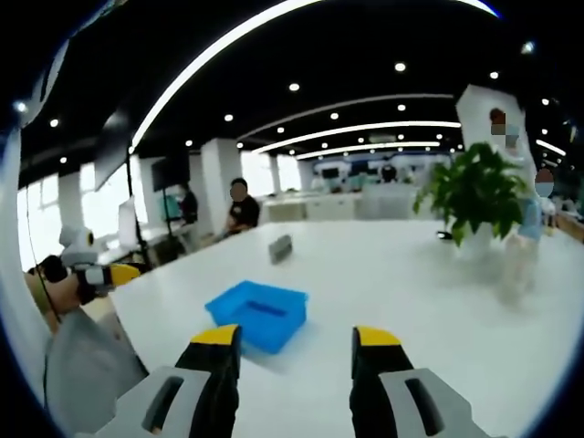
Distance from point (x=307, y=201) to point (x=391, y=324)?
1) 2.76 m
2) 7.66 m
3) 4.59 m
1

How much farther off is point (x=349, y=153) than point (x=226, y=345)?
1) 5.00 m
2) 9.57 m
1

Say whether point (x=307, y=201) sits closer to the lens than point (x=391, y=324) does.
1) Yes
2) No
2

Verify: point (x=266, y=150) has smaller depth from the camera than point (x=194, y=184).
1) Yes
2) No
2

